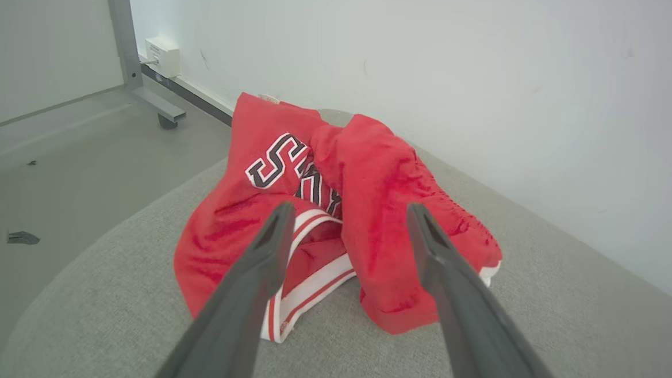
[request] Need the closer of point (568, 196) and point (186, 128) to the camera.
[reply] Point (568, 196)
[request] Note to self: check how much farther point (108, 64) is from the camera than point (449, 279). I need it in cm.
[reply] About 61.8 cm
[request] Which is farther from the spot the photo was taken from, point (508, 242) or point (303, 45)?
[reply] Point (303, 45)
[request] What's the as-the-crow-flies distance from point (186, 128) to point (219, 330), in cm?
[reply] About 92.0 cm
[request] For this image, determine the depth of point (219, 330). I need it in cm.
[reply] About 6.1 cm
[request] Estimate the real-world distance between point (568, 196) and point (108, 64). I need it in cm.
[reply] About 111.7 cm
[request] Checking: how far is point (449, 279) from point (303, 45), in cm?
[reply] About 67.5 cm
